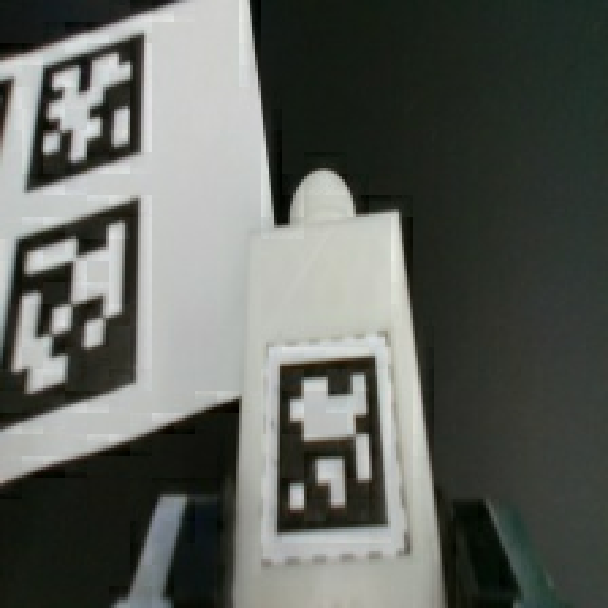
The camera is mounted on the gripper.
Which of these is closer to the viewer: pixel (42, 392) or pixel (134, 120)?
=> Pixel (42, 392)
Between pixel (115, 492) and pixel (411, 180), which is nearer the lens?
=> Pixel (115, 492)
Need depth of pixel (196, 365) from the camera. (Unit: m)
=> 0.140m
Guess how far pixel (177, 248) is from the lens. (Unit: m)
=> 0.157m
